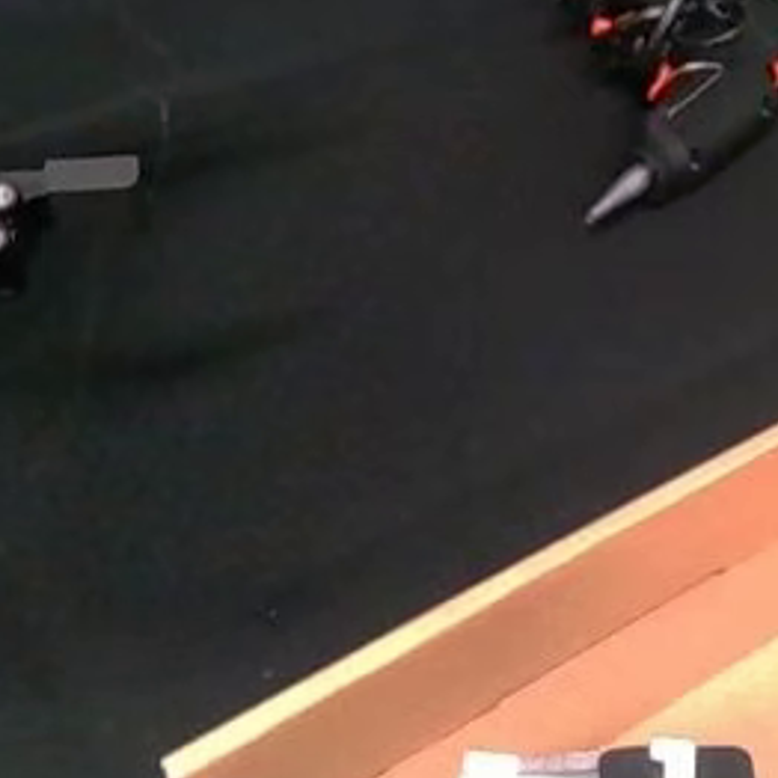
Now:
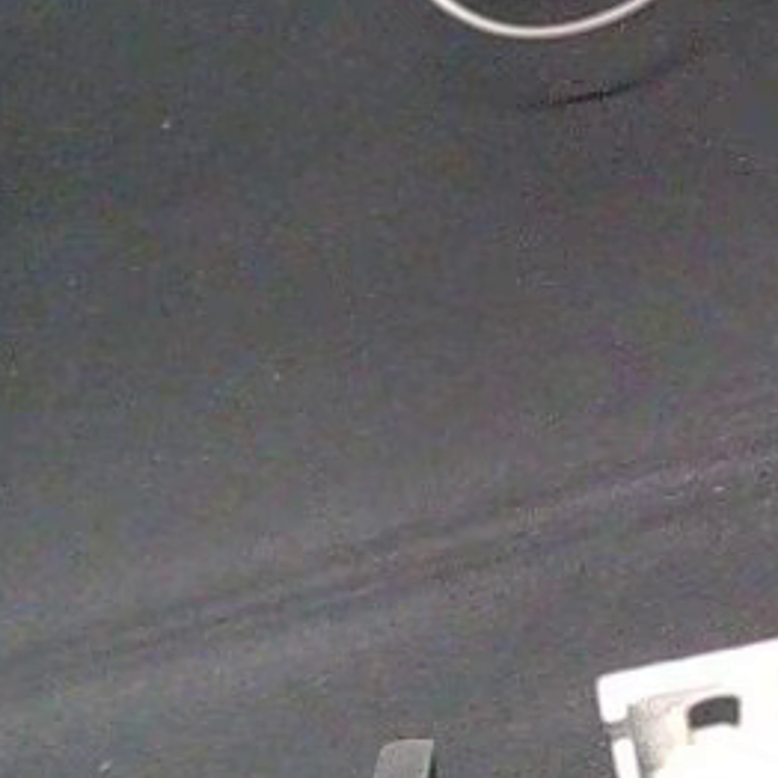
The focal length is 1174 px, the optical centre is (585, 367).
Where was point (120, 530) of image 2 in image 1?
out of view
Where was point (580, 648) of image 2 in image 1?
out of view
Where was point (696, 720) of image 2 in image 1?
out of view
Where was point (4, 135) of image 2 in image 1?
out of view
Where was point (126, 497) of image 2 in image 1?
out of view
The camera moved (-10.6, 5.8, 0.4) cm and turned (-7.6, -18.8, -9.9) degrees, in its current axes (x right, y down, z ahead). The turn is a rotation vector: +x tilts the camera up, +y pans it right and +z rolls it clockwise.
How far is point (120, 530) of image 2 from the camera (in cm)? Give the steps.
Match in image 1: out of view, so can't triangulate
Depth ≈ 25.7 cm
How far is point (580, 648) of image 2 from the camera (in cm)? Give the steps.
Match in image 1: out of view, so can't triangulate
Depth ≈ 23.0 cm
